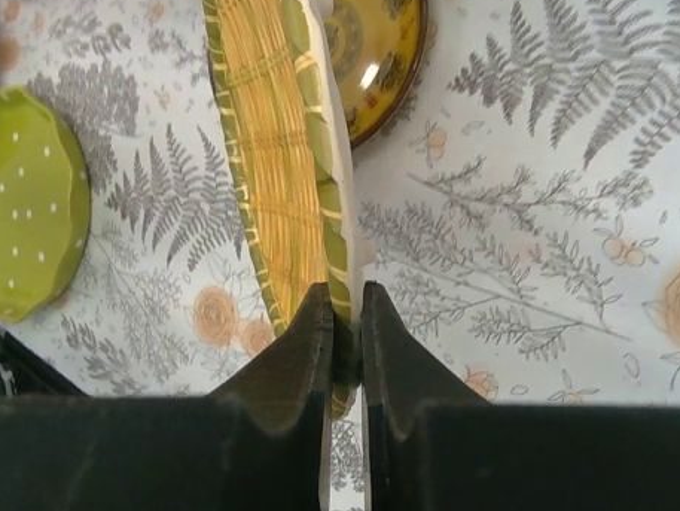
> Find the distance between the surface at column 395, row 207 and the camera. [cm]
Around 32.6 cm.
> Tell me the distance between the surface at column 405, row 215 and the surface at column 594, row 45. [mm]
The distance is about 127 mm.
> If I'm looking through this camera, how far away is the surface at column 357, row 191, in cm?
Looks like 33.7 cm.
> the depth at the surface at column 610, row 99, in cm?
About 26.5 cm from the camera.
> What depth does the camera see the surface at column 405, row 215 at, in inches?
Looks like 12.7 in.
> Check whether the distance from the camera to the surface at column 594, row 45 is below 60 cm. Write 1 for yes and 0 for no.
1
